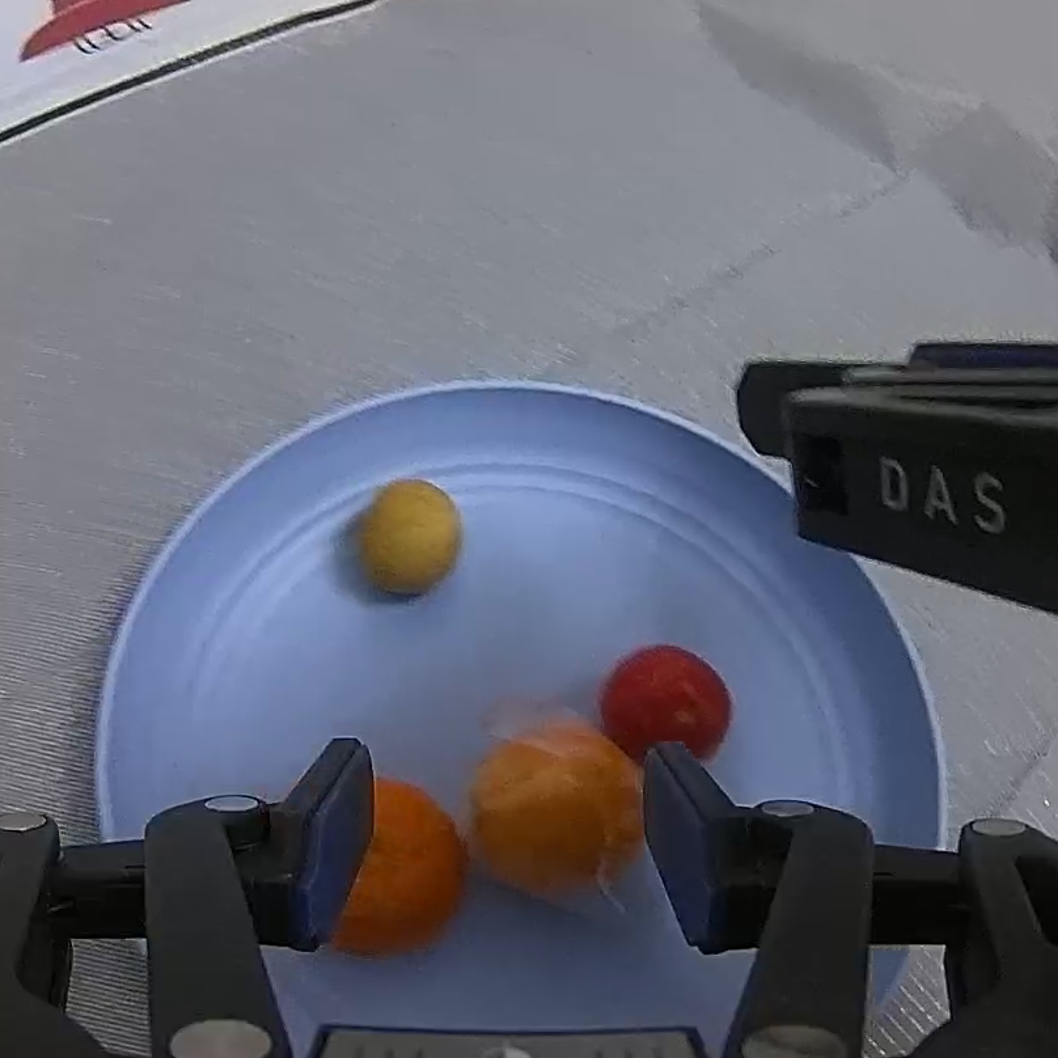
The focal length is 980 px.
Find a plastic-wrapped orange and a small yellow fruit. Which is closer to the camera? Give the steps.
Plastic-wrapped orange: pixel (557, 819), depth ≈ 19.0 cm
Small yellow fruit: pixel (410, 537), depth ≈ 24.0 cm
Comparison: 19.0 < 24.0
Answer: plastic-wrapped orange
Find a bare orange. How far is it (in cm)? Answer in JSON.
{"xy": [403, 871], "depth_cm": 18.8}
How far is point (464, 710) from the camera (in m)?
0.24
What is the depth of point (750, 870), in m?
0.10
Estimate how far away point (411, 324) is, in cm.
30.2
